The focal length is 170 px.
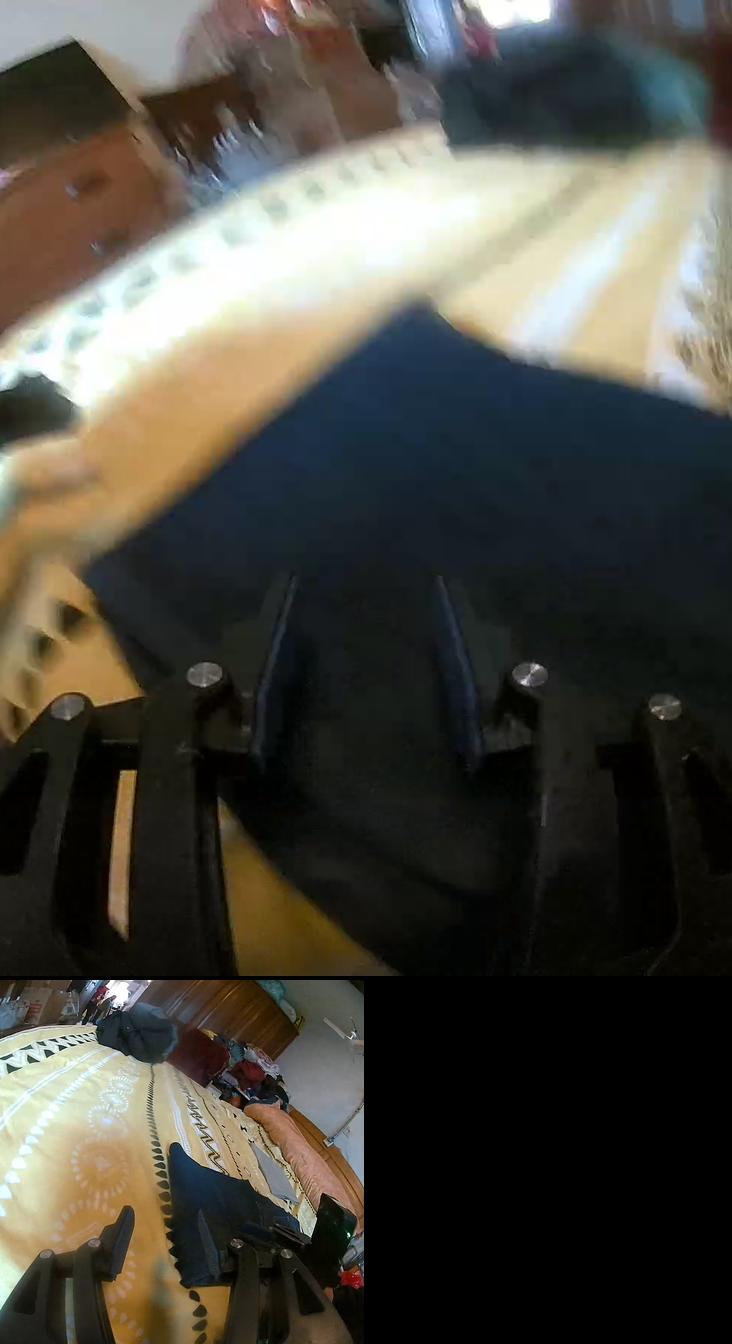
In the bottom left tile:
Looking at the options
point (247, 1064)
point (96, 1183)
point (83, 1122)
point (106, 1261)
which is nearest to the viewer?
point (106, 1261)

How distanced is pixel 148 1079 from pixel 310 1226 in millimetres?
1063

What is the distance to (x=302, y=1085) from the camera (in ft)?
5.28

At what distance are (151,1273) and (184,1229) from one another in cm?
7.4

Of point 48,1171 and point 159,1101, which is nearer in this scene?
point 48,1171

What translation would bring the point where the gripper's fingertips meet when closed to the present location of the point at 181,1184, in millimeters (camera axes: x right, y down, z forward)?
(9, -5, 135)

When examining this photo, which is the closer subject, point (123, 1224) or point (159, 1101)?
point (123, 1224)

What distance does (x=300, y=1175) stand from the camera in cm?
99.5

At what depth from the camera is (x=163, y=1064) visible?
3.465 feet

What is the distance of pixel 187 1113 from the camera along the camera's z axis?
58.7 centimetres

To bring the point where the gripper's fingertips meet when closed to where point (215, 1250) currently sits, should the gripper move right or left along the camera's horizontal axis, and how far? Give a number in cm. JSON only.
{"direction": "right", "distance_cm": 2.7}

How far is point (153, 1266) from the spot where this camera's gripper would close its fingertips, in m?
0.07

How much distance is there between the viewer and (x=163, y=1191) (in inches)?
9.62

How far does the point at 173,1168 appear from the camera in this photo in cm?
28.7

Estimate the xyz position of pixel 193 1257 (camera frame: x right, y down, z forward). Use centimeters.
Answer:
(1.4, 10.9, 17.6)

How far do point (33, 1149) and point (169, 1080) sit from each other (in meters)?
0.77

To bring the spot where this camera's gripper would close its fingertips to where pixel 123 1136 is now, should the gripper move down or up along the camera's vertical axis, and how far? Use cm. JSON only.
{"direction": "up", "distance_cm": 8.2}

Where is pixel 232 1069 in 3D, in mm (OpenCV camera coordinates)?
(575, -1029, 1655)

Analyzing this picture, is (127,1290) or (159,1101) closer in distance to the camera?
(127,1290)

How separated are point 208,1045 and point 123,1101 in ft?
5.11

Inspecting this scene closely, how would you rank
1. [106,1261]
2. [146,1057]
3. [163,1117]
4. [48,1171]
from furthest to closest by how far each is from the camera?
1. [146,1057]
2. [163,1117]
3. [48,1171]
4. [106,1261]

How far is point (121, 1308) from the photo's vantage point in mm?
99

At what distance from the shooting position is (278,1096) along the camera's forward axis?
1.62 metres

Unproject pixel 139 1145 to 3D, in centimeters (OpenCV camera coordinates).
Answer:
(-7.2, -2.8, 28.3)

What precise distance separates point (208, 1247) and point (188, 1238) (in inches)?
4.86

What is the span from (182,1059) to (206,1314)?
5.945 feet

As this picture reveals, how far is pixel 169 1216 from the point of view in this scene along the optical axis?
0.716ft
